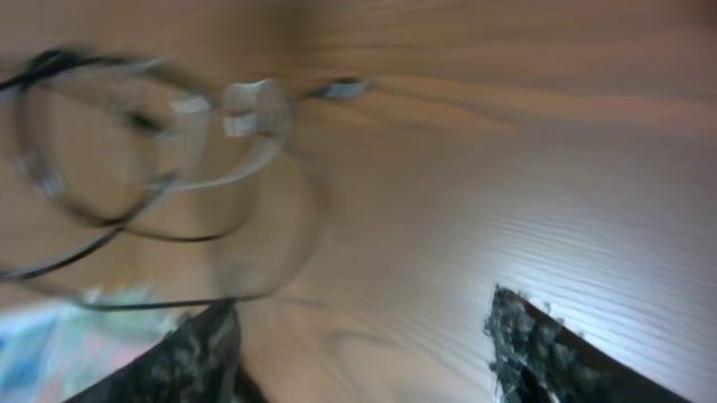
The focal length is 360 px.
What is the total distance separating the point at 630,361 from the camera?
18.1 centimetres

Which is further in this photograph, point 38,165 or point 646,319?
point 38,165

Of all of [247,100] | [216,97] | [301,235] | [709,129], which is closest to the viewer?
[709,129]

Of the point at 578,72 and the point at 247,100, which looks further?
the point at 247,100

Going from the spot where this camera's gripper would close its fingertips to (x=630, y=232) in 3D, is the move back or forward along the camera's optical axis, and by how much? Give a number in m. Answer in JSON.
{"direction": "forward", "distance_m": 0.079}

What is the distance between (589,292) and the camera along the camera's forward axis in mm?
191

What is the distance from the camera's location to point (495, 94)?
21.2 centimetres

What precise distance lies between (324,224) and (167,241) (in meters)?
0.538

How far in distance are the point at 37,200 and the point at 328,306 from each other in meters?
0.841

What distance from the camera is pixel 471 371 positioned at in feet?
0.827

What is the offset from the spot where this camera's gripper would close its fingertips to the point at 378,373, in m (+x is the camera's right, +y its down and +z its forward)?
(0.021, 0.121, 0.230)

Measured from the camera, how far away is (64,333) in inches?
35.82

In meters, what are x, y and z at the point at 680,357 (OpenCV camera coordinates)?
(0.150, 0.073, 0.167)

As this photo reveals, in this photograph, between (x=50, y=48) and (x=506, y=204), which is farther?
(x=50, y=48)

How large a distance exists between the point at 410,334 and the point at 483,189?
0.134 m

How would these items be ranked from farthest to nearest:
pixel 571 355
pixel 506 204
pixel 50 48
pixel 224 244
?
pixel 50 48 → pixel 224 244 → pixel 506 204 → pixel 571 355

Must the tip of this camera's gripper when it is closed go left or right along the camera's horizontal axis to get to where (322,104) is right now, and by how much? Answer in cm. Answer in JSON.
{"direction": "left", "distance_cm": 2.9}

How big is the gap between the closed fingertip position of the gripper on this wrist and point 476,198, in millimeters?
160

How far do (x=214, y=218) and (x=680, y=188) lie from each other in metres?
0.528

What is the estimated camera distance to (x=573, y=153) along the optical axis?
187mm

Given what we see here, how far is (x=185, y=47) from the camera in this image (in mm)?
535

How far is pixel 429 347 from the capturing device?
27.6cm

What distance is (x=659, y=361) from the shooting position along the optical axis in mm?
173

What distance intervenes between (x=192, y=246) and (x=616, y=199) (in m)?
0.629

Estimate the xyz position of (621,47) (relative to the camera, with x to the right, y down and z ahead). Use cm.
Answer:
(12.3, -7.1, 16.6)

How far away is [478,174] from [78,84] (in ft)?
3.176

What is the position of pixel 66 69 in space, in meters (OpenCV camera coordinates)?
(-0.649, -0.293, 0.810)
